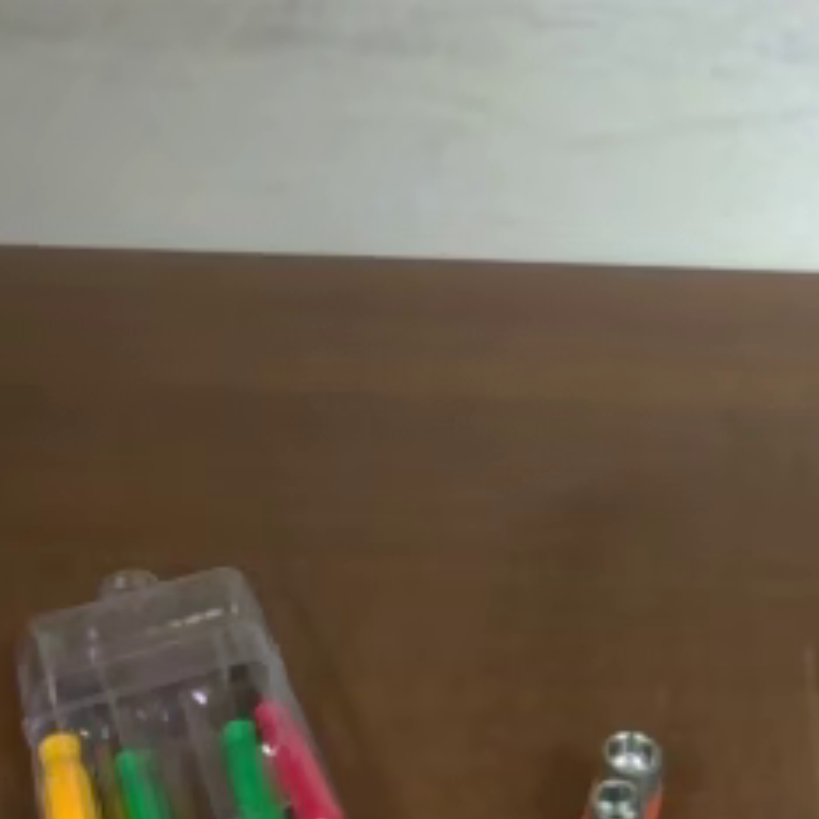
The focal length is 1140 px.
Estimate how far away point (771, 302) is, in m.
0.590
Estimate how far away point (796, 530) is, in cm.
42.0
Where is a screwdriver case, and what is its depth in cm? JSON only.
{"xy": [187, 803], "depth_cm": 30.2}
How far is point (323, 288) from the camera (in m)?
0.602
